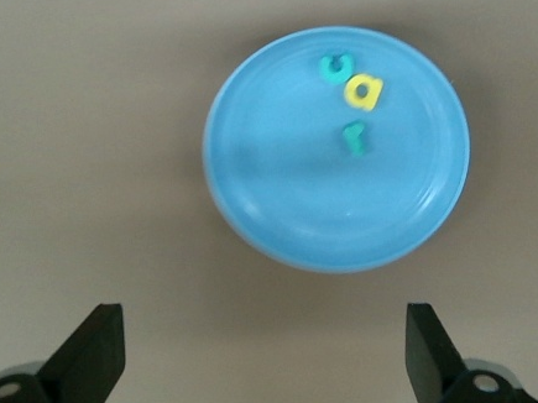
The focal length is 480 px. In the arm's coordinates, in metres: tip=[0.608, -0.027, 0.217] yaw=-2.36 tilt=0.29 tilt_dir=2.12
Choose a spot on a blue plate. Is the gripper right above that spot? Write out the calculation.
Blue plate: pixel (280, 177)
Spot straight below the gripper: (302, 110)
Offset right in the picture: about -0.018 m
Offset up in the picture: about -0.055 m
Picture right, in the arm's axes = (cos(yaw), sin(yaw)) = (cos(-2.36), sin(-2.36)) = (-0.710, -0.704)
Picture up, in the arm's axes = (-sin(yaw), cos(yaw)) = (0.704, -0.710)
Move = offset right * picture right + offset up * picture up = -0.018 * (-0.710, -0.704) + (-0.055) * (0.704, -0.710) = (-0.026, 0.052) m
New position = tip + move = (0.608, -0.027) + (-0.026, 0.052) = (0.582, 0.025) m
Distance to move = sqrt((-0.026)^2 + 0.052^2) = 0.058 m
Lined up (within 0.02 m)? 0.058 >= 0.02, so no
